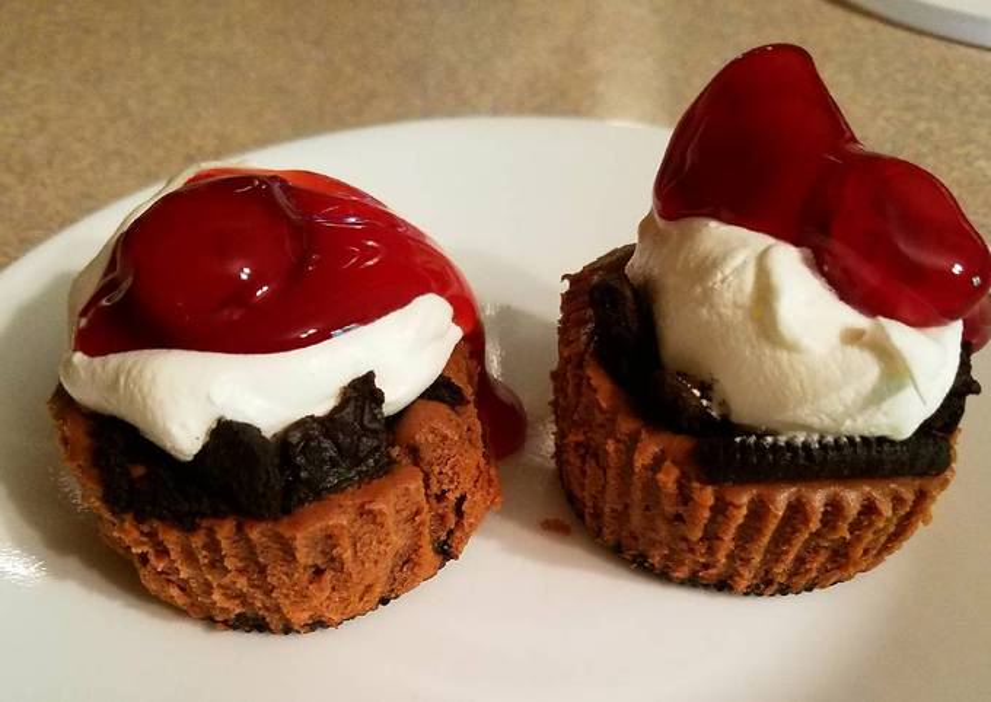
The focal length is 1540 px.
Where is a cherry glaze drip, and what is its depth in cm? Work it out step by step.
Location: (276, 274)
Edges: (114, 252), (472, 300)
Size in pixels = √((472 - 114)² + (300 - 252)²) = 361 px
True size ≈ 5.5 cm
Depth = focal length · true size / size in pixels = 1540 · 5.5 / 361 = 23.5 cm
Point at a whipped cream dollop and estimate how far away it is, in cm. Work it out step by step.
Location: (252, 379)
Edges: (60, 376), (448, 359)
Size in pixels = √((448 - 60)² + (376 - 359)²) = 388 px
True size ≈ 5.7 cm
Depth = focal length · true size / size in pixels = 1540 · 5.7 / 388 = 22.6 cm
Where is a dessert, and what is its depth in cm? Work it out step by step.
Location: (773, 347)
Edges: (716, 587), (808, 54)
Size in pixels = √((808 - 716)² + (587 - 54)²) = 541 px
True size ≈ 8.2 cm
Depth = focal length · true size / size in pixels = 1540 · 8.2 / 541 = 23.3 cm
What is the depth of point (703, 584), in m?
0.258
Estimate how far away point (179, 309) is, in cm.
22.7
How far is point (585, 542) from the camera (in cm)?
26.5
